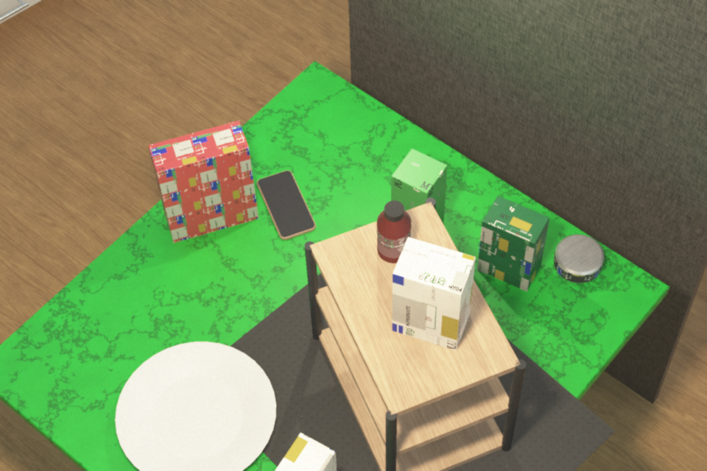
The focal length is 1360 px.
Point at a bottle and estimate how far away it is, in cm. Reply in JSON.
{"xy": [392, 231], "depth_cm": 200.6}
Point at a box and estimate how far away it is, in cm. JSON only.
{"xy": [205, 181], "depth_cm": 232.8}
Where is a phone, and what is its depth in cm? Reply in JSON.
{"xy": [286, 204], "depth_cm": 247.7}
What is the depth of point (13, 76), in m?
3.496
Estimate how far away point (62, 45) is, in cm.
354.9
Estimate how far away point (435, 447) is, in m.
2.199
